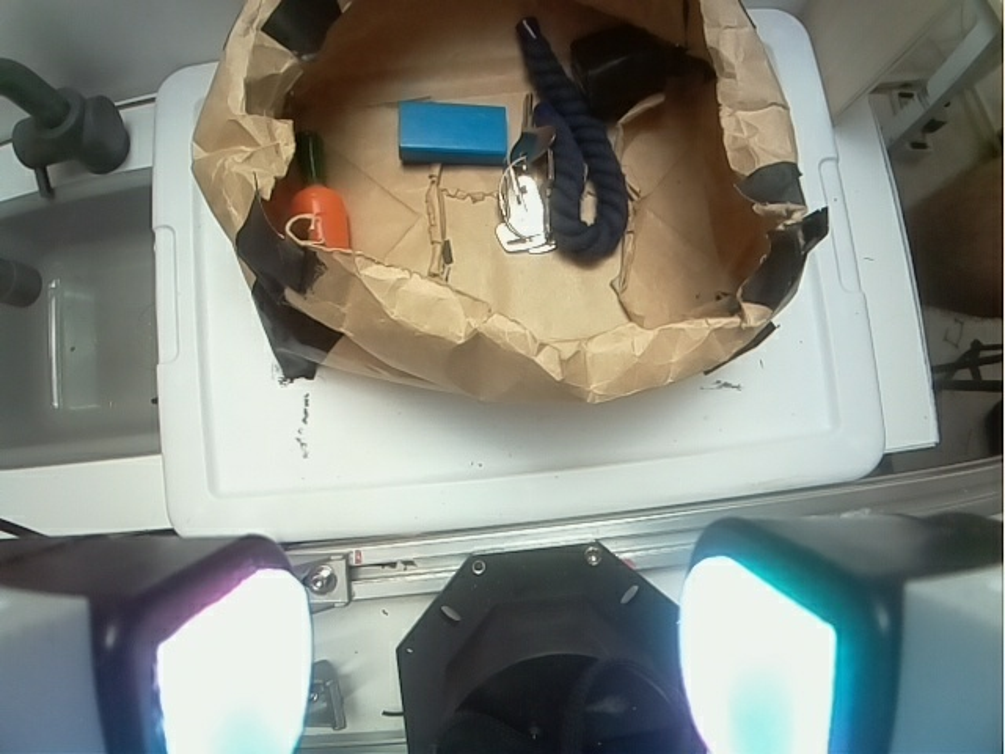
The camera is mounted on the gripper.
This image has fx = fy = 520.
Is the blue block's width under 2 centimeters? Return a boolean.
False
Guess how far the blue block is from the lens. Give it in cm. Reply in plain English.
It's roughly 29.3 centimeters from the lens.
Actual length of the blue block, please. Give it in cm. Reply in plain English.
About 6.2 centimeters.
